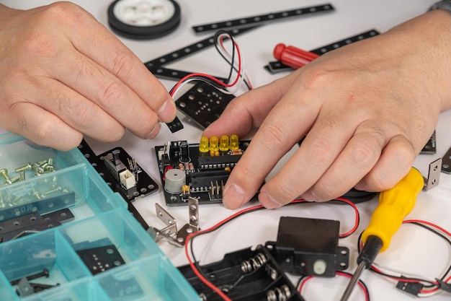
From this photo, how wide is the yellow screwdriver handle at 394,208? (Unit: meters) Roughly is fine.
Roughly 0.02 m.
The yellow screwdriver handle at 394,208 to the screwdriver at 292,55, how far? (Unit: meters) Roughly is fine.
Around 0.20 m, point to point.
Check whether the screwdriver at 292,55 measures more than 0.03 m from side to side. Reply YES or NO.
NO
